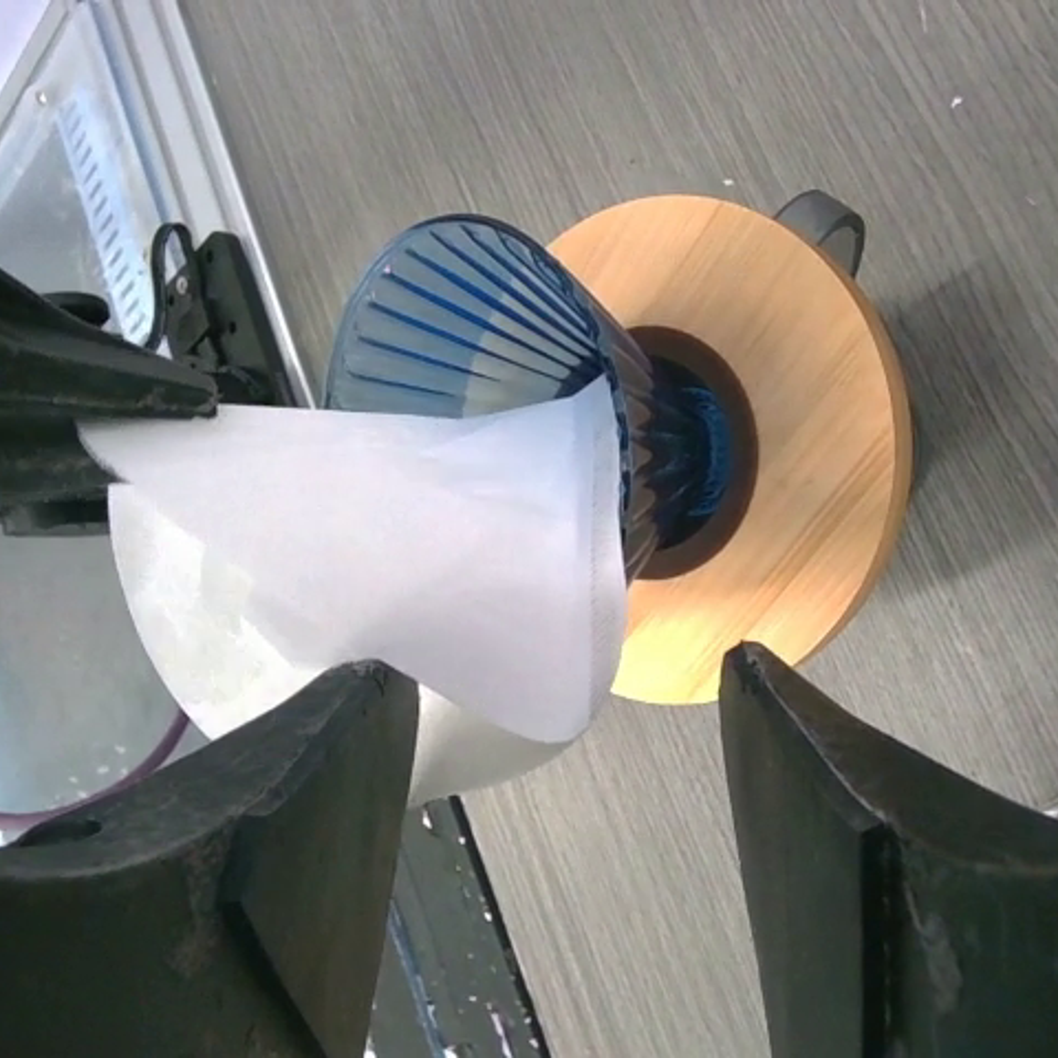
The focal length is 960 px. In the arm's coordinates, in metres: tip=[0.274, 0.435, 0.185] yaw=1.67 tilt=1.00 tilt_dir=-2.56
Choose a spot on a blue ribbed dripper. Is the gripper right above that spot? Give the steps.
Blue ribbed dripper: pixel (477, 336)
Where the gripper would land: (898, 584)
Error right in the image ≈ -0.055 m
Error up in the image ≈ 0.062 m
Image right, in the arm's axes = (cos(yaw), sin(yaw)) = (cos(1.67), sin(1.67)) = (-0.099, 0.995)
Image up, in the arm's axes = (-sin(yaw), cos(yaw)) = (-0.995, -0.099)
Move = error right · image right + error up · image up = -0.055 · (-0.099, 0.995) + 0.062 · (-0.995, -0.099) = (-0.056, -0.061) m
Goal = tip + move = (0.274, 0.435) + (-0.056, -0.061) = (0.218, 0.374) m
Distance to move = √((-0.056)² + (-0.061)²) = 0.083 m
Lined up (within 0.02 m)? 0.083 ≥ 0.02, so no
